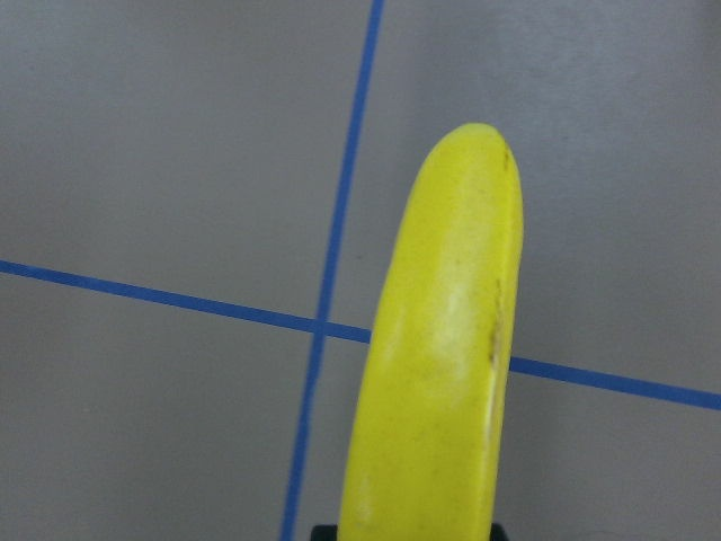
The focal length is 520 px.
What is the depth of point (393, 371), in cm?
13.3
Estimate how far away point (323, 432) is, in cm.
39.2
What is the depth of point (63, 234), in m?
0.483
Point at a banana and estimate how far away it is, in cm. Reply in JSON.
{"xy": [421, 467], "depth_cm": 12.3}
